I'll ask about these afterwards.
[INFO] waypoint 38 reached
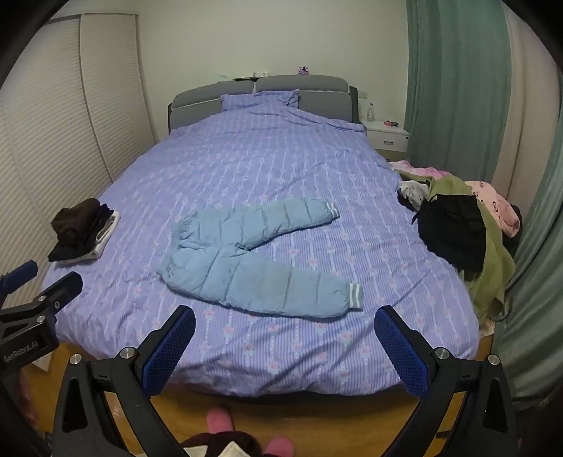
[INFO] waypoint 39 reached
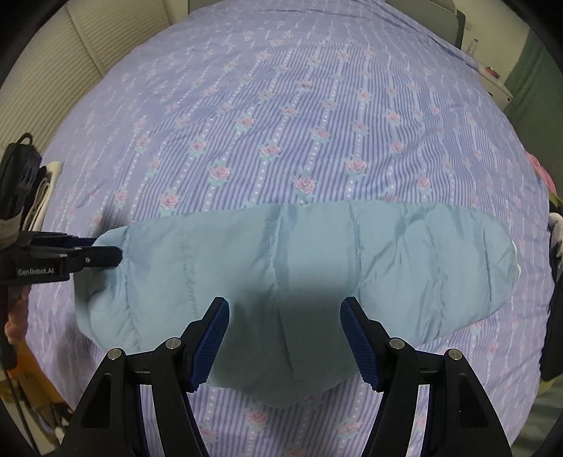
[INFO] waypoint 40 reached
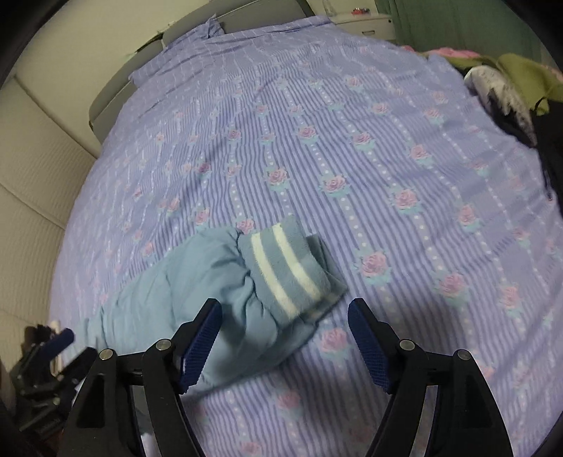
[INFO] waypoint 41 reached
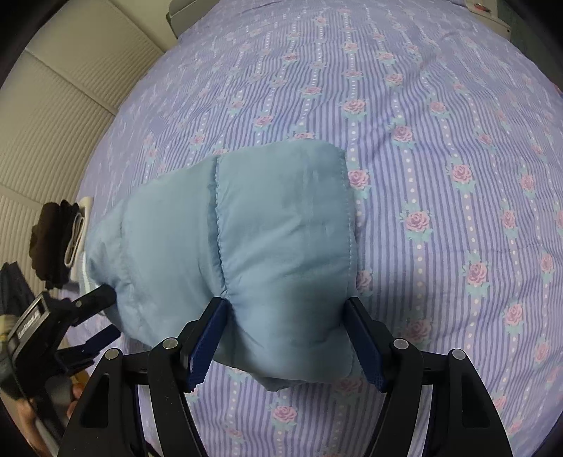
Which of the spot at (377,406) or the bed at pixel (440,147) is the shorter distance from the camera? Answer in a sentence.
From the camera's viewpoint, the closer of the spot at (377,406) and the bed at pixel (440,147) is the spot at (377,406).
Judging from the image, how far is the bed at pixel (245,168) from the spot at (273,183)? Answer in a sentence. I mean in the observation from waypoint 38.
In the real scene, the bed at pixel (245,168) and the spot at (273,183) are separated by 18.6 centimetres, point to point.
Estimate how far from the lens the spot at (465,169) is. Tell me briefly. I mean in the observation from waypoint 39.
The spot at (465,169) sits 24.2 centimetres from the camera.
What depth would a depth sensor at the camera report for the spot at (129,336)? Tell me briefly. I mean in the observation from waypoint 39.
The spot at (129,336) sits 14.9 centimetres from the camera.
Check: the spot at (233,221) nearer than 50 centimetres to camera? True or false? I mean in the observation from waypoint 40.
True.
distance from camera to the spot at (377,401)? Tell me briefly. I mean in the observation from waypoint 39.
The scene depth at the spot at (377,401) is 17.4 centimetres.
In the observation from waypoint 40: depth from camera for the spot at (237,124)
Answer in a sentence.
The spot at (237,124) appears at a camera distance of 31.5 centimetres.
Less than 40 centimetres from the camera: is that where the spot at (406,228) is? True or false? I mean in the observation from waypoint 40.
True.
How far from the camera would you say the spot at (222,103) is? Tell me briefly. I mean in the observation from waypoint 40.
The depth of the spot at (222,103) is 37.3 centimetres.
